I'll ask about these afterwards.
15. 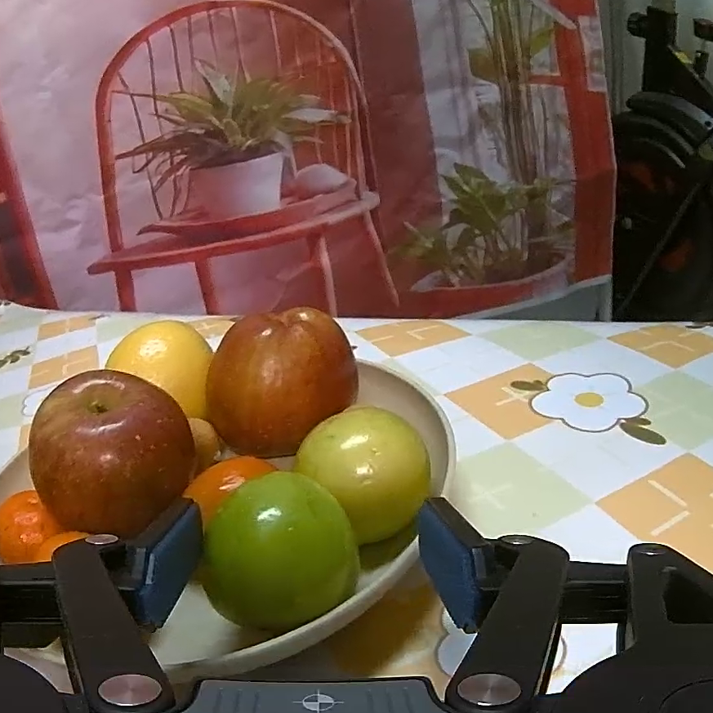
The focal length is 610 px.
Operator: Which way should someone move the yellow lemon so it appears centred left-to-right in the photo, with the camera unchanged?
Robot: right
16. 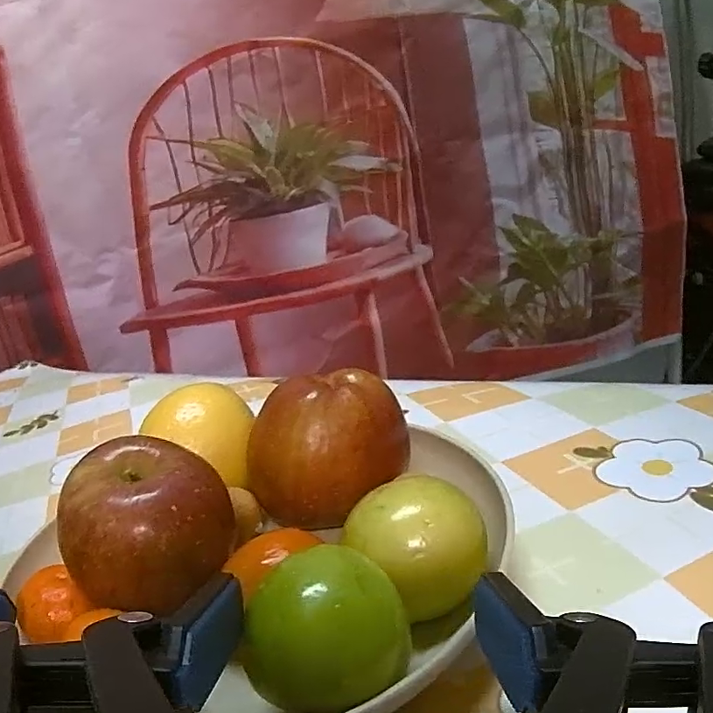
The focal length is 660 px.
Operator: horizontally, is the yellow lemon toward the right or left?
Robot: left
